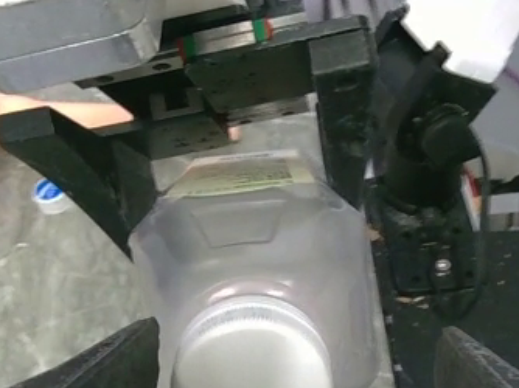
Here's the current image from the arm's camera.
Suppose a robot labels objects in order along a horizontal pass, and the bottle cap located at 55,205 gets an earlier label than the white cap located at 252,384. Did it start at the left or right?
left
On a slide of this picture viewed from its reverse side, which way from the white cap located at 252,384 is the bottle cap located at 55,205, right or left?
right
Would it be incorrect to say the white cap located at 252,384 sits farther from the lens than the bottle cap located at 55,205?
yes
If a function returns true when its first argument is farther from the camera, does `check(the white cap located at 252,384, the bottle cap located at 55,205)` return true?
no
